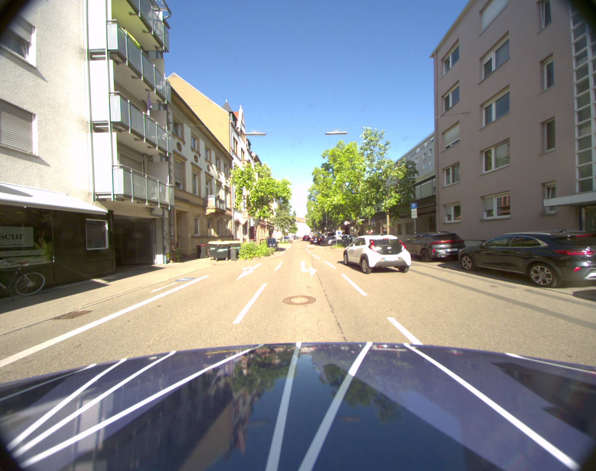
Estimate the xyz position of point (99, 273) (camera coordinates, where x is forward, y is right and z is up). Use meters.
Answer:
(8.57, -8.17, -1.45)

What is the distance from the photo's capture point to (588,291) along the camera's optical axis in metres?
5.53

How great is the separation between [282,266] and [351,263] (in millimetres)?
3819

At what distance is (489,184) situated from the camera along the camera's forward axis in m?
12.1

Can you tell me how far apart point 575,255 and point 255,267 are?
37.3 feet

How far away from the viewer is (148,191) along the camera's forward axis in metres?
9.51

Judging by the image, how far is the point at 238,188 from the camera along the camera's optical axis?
16612 mm

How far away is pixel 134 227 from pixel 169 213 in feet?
6.39

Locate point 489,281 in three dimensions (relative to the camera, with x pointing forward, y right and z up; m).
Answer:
(7.19, 6.53, -1.50)

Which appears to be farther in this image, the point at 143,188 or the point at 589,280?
the point at 143,188

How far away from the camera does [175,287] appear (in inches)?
307

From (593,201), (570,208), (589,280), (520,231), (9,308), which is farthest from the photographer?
(520,231)

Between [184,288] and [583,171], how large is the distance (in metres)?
16.1

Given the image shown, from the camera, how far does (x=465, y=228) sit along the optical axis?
1397 cm

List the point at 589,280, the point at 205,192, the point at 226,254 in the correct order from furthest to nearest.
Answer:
the point at 205,192
the point at 226,254
the point at 589,280

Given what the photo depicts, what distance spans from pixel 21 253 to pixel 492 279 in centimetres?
1675

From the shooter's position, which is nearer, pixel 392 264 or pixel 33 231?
pixel 392 264

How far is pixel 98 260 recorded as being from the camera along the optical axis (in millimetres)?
8488

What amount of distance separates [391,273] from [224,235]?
59.0 ft

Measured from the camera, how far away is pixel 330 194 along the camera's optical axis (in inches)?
1437

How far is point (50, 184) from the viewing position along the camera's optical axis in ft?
22.7

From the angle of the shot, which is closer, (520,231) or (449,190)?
(520,231)

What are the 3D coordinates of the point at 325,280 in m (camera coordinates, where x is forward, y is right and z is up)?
(7.55, 0.95, -1.55)
